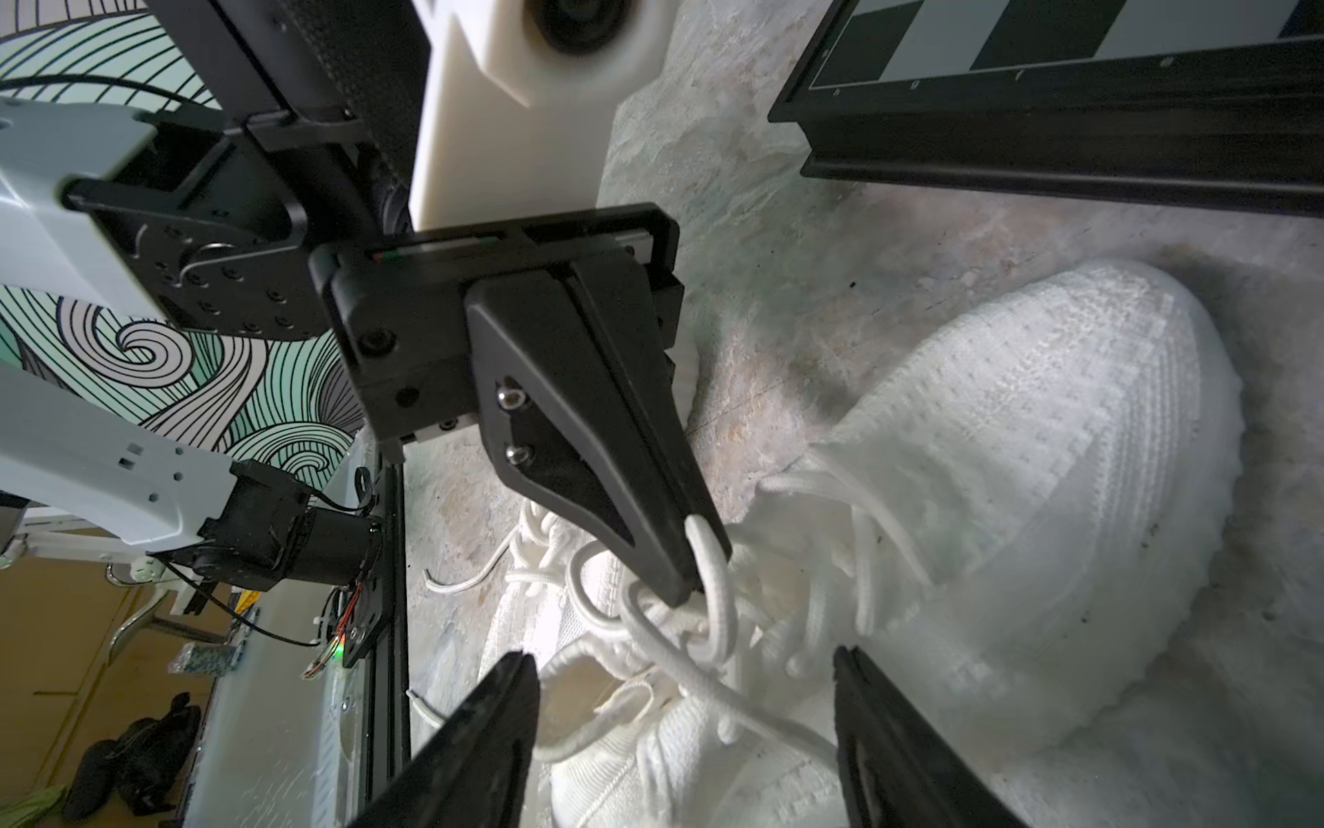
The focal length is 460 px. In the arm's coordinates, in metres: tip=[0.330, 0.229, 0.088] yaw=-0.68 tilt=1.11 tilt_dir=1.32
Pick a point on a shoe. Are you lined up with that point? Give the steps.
Shoe: at (990, 536)
Going straight down, the gripper lands at: (741, 674)
Error right in the image ≈ 0.054 m
Error up in the image ≈ 0.028 m
Image right, in the arm's axes = (cos(yaw), sin(yaw)) = (cos(-0.68), sin(-0.68)) = (0.778, -0.629)
Image up, in the arm's axes = (-sin(yaw), cos(yaw)) = (0.629, 0.778)
Move = error right × image right + error up × image up = 0.054 × (0.778, -0.629) + 0.028 × (0.629, 0.778) = (0.060, -0.012) m
Goal = tip + move = (0.330, 0.229) + (0.060, -0.012) = (0.390, 0.217) m
Distance to move = √(0.060² + (-0.012)²) = 0.061 m
Lined up (within 0.02 m)? 0.061 ≥ 0.02, so no
